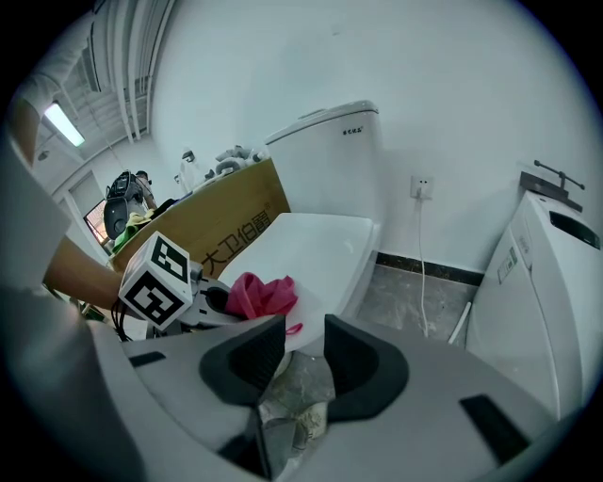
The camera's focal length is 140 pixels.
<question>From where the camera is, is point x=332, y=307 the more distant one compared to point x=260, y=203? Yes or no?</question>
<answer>No</answer>
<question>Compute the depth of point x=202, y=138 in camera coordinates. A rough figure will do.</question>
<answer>About 95 centimeters</answer>
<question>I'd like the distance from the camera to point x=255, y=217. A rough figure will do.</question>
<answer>About 59 centimeters</answer>
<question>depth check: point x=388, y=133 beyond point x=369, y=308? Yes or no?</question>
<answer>No</answer>
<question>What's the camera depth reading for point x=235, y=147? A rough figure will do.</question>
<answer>About 71 centimeters</answer>
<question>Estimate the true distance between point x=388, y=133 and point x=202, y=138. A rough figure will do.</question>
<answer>About 144 centimeters</answer>
